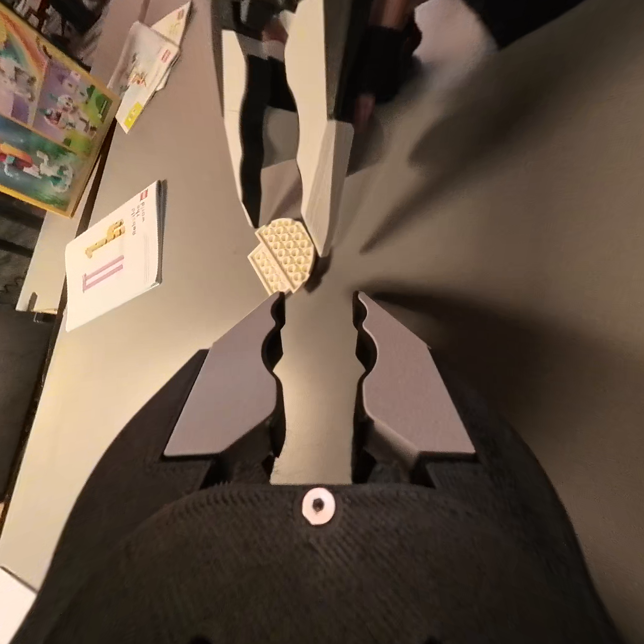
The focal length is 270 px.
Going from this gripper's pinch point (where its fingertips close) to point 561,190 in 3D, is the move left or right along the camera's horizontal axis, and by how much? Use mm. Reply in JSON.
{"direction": "right", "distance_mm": 111}

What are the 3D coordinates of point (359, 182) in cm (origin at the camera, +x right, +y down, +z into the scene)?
(2.4, -9.2, 17.8)

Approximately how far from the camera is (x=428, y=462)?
6.2 cm

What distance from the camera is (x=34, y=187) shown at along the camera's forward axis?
359 mm

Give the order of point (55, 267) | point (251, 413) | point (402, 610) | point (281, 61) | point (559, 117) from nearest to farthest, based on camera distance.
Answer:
point (402, 610)
point (251, 413)
point (559, 117)
point (281, 61)
point (55, 267)

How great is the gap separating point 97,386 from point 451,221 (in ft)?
1.115

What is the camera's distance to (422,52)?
0.177m

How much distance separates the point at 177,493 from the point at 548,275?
0.157 metres

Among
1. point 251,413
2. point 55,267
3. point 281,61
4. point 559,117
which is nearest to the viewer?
point 251,413

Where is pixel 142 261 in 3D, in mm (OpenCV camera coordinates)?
(-184, -61, 276)

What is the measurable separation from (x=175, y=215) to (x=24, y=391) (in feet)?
1.154

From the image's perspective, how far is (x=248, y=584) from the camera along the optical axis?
0.041 metres

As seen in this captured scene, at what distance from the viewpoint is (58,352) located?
1.064 feet

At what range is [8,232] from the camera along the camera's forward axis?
3273 millimetres

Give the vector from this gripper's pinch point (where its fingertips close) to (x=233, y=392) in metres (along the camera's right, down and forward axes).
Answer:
(-0.026, 0.035, -0.075)

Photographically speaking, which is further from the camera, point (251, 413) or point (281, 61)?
point (281, 61)

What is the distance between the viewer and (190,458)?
0.062m

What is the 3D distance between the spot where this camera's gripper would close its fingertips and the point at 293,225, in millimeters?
63

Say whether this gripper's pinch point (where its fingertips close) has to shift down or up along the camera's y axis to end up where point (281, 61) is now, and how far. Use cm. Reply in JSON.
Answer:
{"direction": "up", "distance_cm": 13.2}

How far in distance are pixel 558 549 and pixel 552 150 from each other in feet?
0.537

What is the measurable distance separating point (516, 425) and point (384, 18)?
186mm

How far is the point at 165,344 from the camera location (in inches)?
9.23

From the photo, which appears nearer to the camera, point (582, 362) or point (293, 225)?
point (582, 362)

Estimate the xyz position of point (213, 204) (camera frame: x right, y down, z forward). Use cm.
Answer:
(-9.9, -10.8, 24.7)

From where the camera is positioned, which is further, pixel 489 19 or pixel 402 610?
pixel 489 19

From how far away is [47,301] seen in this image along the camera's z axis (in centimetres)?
37.5

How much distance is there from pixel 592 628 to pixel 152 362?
0.273m
